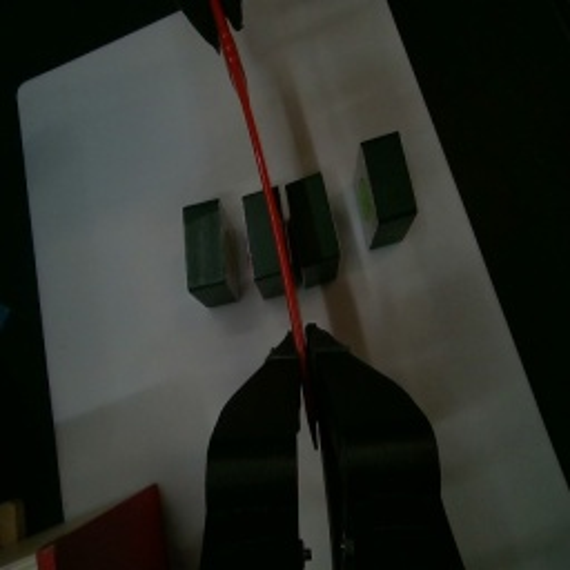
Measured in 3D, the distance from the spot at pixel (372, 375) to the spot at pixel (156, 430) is 5.7 inches.
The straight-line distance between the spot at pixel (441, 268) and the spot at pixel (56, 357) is 9.1 inches.
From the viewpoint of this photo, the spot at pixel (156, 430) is 7.6 inches away.
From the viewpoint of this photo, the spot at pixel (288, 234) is 6.7 inches away.
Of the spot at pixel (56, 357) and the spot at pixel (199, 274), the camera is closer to the spot at pixel (199, 274).
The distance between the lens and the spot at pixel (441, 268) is 7.6 inches.
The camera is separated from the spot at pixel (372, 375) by 3.8 inches.
